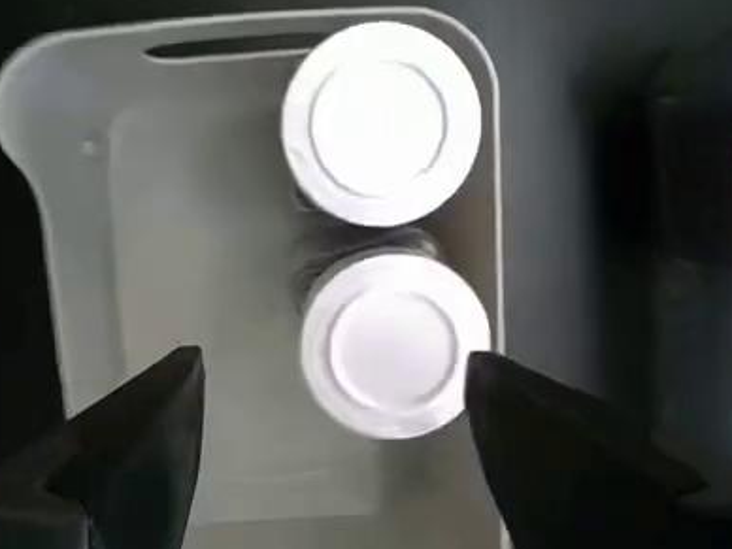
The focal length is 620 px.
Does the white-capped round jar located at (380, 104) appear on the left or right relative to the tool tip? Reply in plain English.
Should be right.
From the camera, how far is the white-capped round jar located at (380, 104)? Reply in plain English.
It's roughly 0.141 meters from the lens.
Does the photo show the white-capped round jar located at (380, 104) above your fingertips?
Yes.
